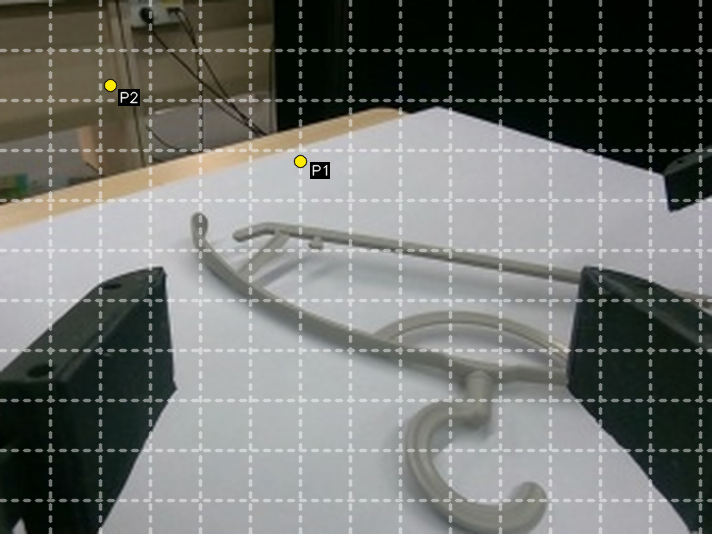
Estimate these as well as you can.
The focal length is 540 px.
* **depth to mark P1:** 54 centimetres
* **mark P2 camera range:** 148 centimetres
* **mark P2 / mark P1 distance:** 122 centimetres
